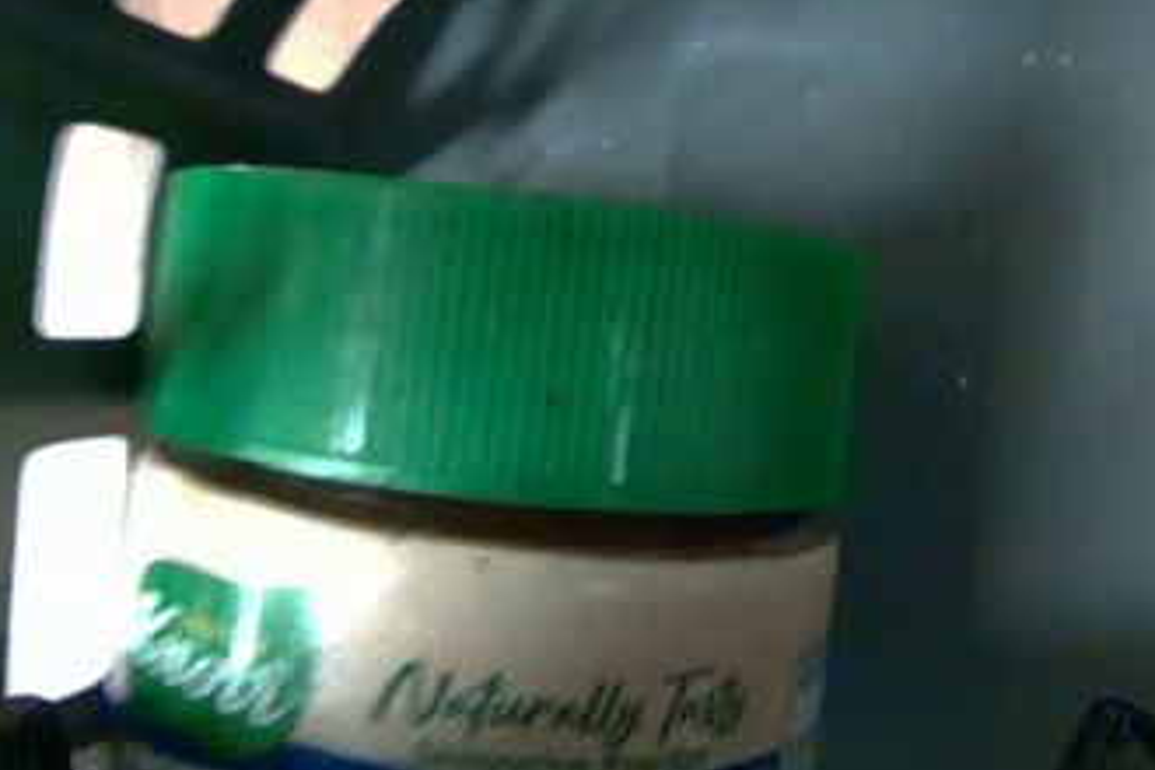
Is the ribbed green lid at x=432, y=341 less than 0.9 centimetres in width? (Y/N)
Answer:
N
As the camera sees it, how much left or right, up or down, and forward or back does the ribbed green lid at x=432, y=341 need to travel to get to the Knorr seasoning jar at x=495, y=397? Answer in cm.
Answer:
right: 0.4 centimetres, down: 0.4 centimetres, back: 0.0 centimetres
